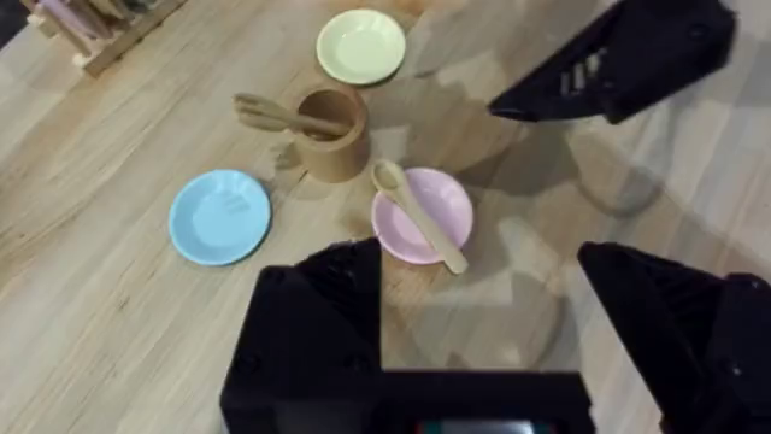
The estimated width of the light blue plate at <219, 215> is 80mm.
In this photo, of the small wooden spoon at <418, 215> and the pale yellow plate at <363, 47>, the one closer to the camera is the small wooden spoon.
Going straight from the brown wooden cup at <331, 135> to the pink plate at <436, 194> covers 96mm.
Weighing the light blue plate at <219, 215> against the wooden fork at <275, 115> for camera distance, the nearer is the wooden fork.
